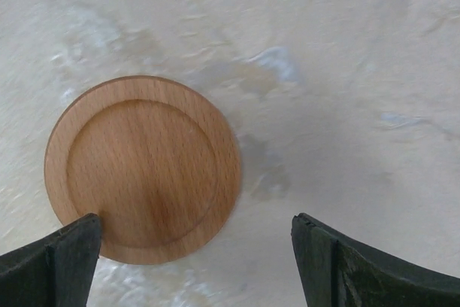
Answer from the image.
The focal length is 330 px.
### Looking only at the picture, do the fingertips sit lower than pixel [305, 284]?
No

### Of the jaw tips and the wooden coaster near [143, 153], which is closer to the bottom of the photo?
The jaw tips

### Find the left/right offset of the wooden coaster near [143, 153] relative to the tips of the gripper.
Left by 2.4cm

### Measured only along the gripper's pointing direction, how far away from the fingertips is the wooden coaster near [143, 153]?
Approximately 2.3cm

